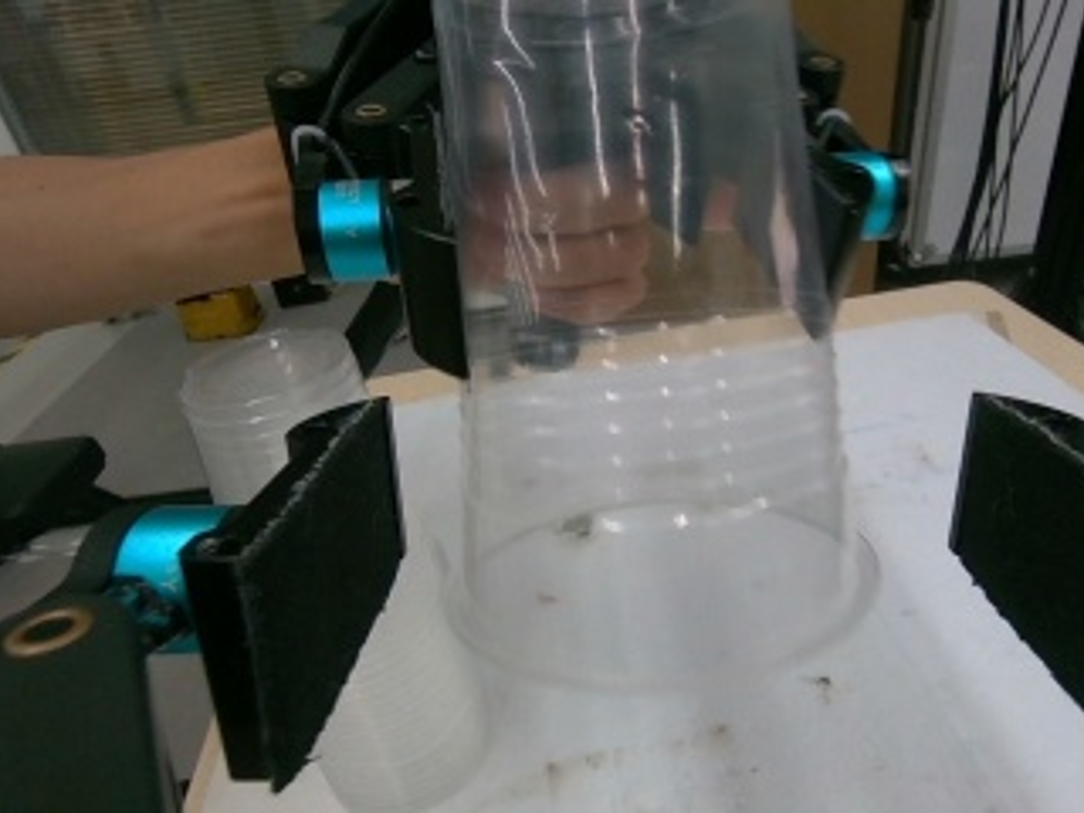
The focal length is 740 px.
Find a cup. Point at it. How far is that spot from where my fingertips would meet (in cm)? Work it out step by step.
Where the fingertips would meet: at (657, 448), depth: about 11.2 cm
Cup: at (282, 374), depth: about 21.1 cm
Ahead = object depth - fingertip depth = 21.1 - 11.2 = 9.9 cm
Right of the fingertips: about -10.0 cm
Down from the fingertips: about -1.5 cm
Straight-line distance = sqrt(ahead^2 + right^2 + down^2) = sqrt(9.9^2 + (-10.0)^2 + (-1.5)^2) = 14.2 cm
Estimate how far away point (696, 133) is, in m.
0.093
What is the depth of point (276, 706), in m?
0.068
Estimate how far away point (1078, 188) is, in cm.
120.7
